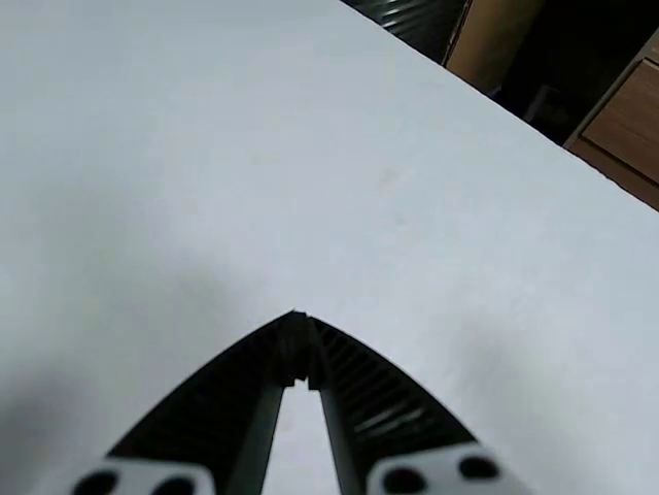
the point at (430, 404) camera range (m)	0.094
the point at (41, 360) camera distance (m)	0.182
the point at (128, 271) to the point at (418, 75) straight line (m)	0.286
